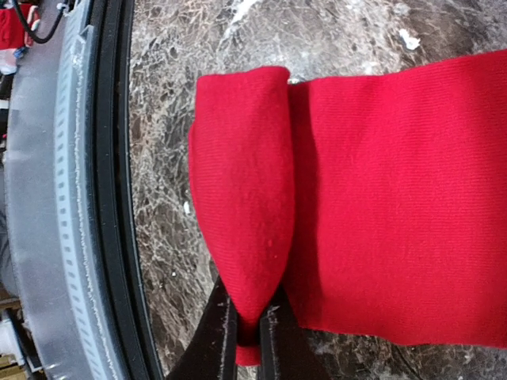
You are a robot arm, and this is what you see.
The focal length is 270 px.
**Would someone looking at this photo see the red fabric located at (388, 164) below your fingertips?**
No.

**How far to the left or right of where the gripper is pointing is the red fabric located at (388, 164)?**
3.5 centimeters to the right.

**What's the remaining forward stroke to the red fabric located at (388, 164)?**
0.7 centimeters.

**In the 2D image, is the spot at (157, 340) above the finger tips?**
No.

